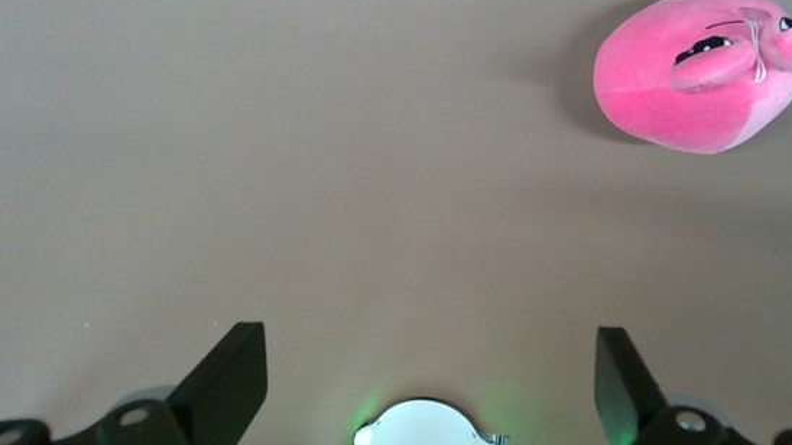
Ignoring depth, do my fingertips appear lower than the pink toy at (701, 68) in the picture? yes
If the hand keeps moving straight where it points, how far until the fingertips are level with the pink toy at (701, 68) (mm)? 245 millimetres
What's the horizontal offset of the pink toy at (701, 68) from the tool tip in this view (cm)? right 17.8 centimetres
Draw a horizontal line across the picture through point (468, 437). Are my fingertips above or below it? above
